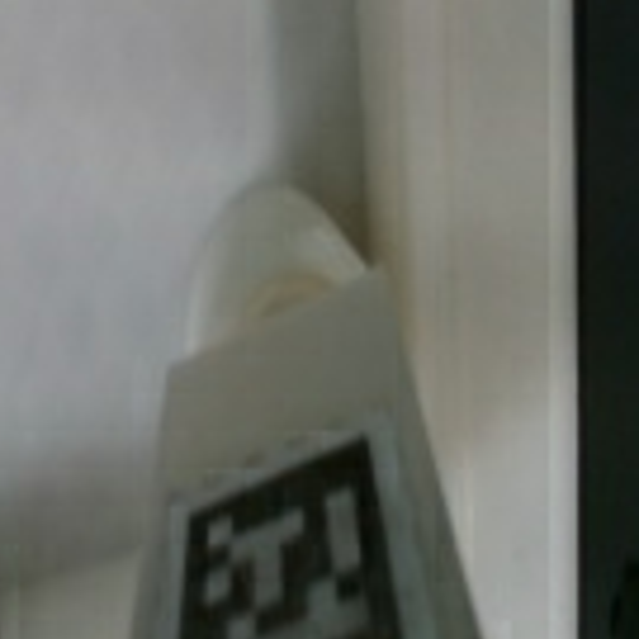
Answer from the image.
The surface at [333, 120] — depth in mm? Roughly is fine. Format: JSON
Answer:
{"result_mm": 138}
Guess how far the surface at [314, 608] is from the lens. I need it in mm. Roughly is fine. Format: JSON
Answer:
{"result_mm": 68}
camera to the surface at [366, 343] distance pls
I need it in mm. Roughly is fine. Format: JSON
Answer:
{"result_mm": 92}
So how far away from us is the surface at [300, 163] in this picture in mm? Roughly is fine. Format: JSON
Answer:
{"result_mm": 137}
